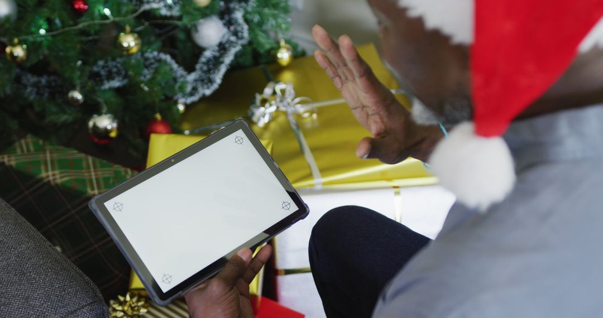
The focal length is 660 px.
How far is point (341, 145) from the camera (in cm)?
116.7
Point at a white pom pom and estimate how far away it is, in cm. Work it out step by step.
Pixel: (474, 167)
Opposite edges: (443, 139), (506, 195)
Size in pixels = √((506 − 443)² + (195 − 139)²) = 84 px
Actual size ≈ 7.5 cm
Depth = focal length × actual size ÷ size in pixels = 660 × 7.5 ÷ 84 = 58.9 cm
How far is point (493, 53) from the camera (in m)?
0.553
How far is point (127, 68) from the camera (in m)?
1.155
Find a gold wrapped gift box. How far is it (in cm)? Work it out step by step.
Pixel: (316, 131)
Opposite edges: (218, 90), (435, 180)
Size in pixels = √((435 − 218)² + (180 − 90)²) = 235 px
Actual size ≈ 42.8 cm
Depth = focal length × actual size ÷ size in pixels = 660 × 42.8 ÷ 235 = 120.2 cm
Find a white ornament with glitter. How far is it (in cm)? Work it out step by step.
Pixel: (208, 32)
Opposite edges: (193, 40), (223, 23)
Size in pixels = √((223 − 193)² + (40 − 23)²) = 34 px
Actual size ≈ 6.1 cm
Depth = focal length × actual size ÷ size in pixels = 660 × 6.1 ÷ 34 = 118.4 cm
